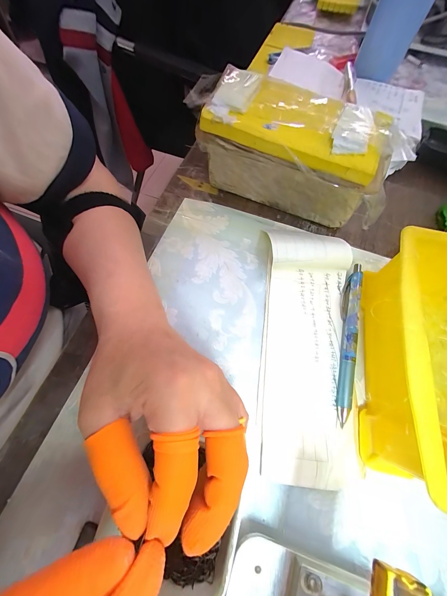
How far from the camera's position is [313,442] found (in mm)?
183

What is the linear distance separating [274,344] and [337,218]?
15.2 cm

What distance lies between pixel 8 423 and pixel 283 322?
0.25m

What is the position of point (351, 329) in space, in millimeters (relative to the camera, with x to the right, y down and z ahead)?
(113, 28, 210)

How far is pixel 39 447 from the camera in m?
0.18

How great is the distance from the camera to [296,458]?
0.587 feet

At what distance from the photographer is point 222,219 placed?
0.27 metres

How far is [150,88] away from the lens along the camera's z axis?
0.57m

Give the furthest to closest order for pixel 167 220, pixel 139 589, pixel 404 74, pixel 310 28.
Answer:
pixel 310 28 > pixel 404 74 > pixel 167 220 > pixel 139 589

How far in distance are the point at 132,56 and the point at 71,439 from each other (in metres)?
0.72

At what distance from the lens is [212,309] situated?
8.96 inches

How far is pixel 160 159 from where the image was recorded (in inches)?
52.75

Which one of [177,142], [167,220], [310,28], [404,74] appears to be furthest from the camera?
[177,142]

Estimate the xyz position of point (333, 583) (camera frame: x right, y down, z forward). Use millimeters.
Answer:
(63, 163, 137)

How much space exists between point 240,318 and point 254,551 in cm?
15.7

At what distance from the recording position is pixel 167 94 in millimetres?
568

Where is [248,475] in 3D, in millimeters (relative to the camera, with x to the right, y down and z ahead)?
(19, 133, 179)

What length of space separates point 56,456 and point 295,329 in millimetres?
214

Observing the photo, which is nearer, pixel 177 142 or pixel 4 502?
pixel 4 502

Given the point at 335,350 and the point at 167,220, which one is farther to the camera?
the point at 167,220

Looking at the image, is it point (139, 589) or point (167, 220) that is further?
point (167, 220)

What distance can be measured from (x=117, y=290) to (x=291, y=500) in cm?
19.5

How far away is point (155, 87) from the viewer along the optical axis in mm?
562
